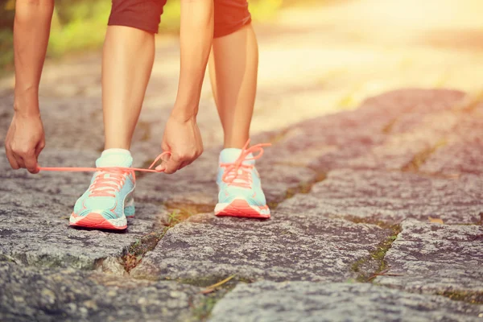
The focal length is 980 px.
The teal running shoe at pixel <108, 194> has a width of 0.1m.
The estimated depth of the cracked stone at pixel <262, 248> from the camera is 1.7m.
Based on the photo, the length of the cracked stone at pixel <262, 248> is estimated at 0.4m.
